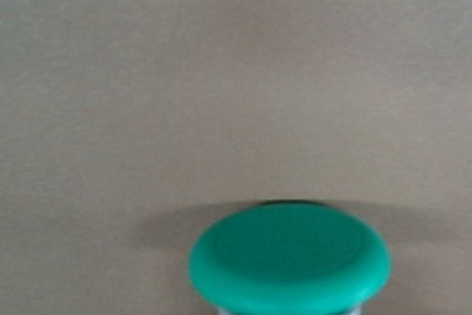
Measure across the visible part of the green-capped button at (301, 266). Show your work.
Physical size ≈ 3.9 cm
Edges: (189, 266), (388, 266)
Size in pixels = 388 - 189 = 199 px
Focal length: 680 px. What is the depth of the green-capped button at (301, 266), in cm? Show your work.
Depth = focal length × physical size / size in pixels = 680 × 3.9 / 199 = 13.3 cm
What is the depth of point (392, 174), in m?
0.15
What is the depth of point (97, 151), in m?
0.14
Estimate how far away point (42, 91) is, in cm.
13.7
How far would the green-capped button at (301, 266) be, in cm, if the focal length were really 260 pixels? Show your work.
Depth = focal length × physical size / size in pixels = 260 × 3.9 / 199 = 5.1 cm
